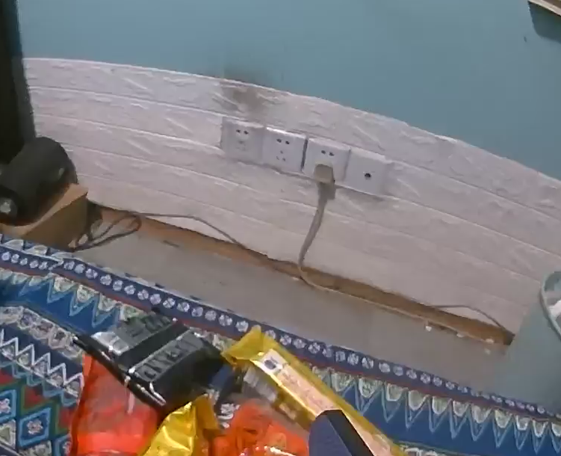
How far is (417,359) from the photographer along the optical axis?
929 millimetres

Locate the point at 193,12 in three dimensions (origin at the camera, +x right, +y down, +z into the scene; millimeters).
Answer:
(-136, -406, 788)

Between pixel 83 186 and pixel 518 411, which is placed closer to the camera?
pixel 518 411

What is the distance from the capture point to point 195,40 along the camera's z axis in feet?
2.692

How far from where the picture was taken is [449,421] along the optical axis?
0.377m

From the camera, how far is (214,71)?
33.42 inches

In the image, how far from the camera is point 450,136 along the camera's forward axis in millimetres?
796

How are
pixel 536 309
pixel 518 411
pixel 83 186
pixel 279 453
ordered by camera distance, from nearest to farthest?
pixel 279 453 < pixel 518 411 < pixel 536 309 < pixel 83 186

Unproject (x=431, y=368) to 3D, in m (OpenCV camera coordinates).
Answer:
(0.334, 0.279, 0.917)

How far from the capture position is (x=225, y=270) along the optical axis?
3.399 ft

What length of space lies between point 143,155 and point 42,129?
0.939 feet

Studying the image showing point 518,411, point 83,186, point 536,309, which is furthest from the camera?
point 83,186

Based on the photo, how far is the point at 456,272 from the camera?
938 mm

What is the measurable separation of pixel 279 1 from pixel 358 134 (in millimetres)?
276

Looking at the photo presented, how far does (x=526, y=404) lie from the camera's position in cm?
39.6

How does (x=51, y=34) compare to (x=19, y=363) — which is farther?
(x=51, y=34)

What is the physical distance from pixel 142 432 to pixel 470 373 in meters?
0.842

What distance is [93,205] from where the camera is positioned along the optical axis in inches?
43.58

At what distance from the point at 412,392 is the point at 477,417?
71 mm

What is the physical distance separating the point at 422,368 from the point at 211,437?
0.743 metres

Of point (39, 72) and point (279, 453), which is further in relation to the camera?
point (39, 72)

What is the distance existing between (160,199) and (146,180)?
58 mm

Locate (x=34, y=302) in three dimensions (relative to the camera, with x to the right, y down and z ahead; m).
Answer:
(-0.232, 0.068, 0.389)
